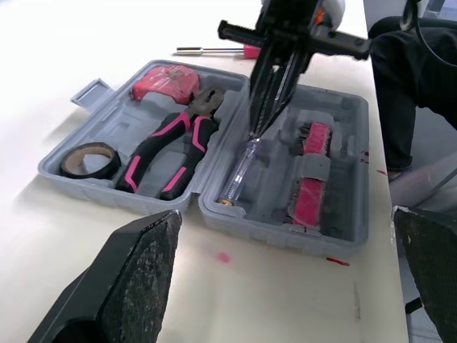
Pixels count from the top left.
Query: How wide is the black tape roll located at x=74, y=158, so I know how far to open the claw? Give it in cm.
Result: 4.5cm
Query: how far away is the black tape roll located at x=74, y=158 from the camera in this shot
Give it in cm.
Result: 25.0cm
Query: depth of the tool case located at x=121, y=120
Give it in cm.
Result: 29.6cm
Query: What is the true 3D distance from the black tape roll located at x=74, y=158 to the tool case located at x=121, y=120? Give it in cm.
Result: 6.3cm
